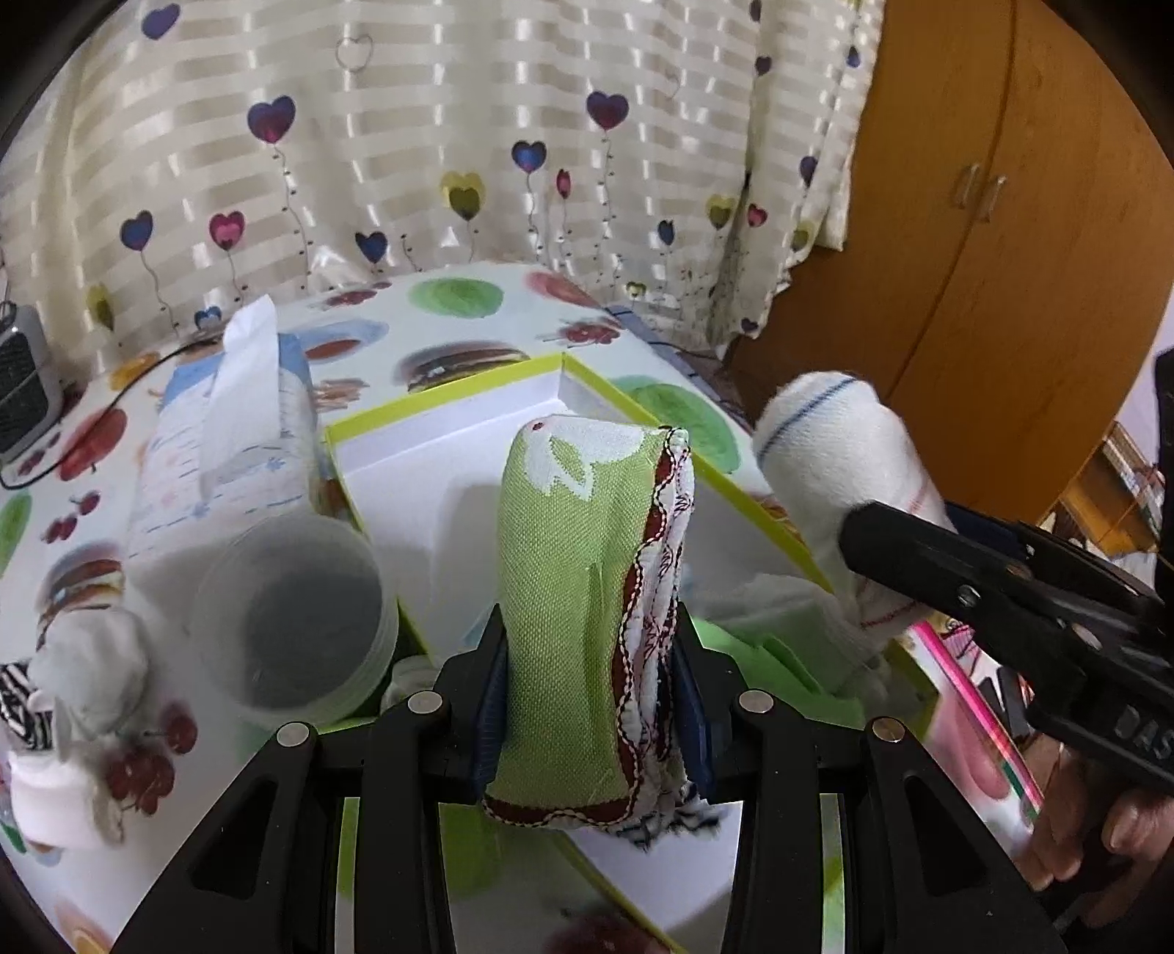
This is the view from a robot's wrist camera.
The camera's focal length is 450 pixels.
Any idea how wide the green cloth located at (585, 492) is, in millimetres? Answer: 39
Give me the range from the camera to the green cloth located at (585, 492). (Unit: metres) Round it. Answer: 0.12
